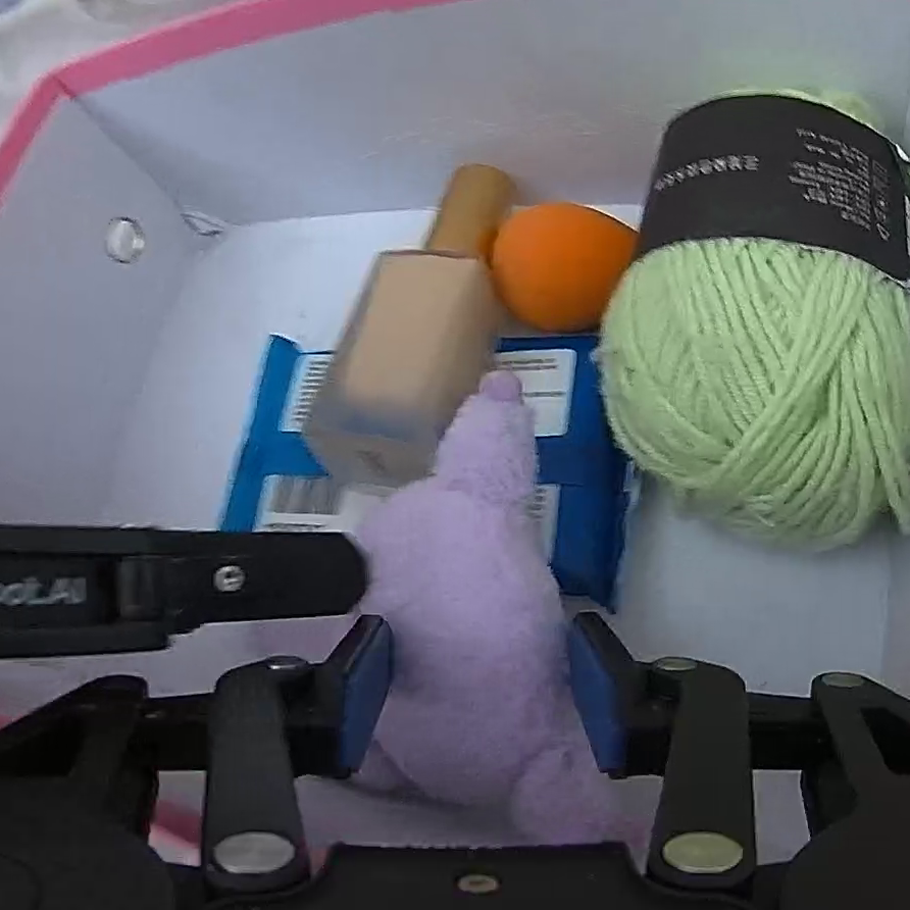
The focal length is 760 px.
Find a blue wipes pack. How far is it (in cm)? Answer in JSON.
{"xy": [578, 460], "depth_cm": 20.5}
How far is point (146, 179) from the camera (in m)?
0.277
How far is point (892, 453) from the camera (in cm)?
13.9
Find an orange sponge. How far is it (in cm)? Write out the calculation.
Pixel: (558, 266)
Endpoints: (524, 324), (583, 206)
Size in the image = √((583 − 524)² + (324 − 206)²) = 132 px
True size ≈ 3.9 cm
Distance = focal length × true size / size in the image = 760 × 3.9 / 132 = 22.5 cm
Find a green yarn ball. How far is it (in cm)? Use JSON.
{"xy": [772, 368], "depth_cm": 14.4}
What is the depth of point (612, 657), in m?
0.109
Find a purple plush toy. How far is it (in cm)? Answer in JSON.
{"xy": [476, 572], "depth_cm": 12.8}
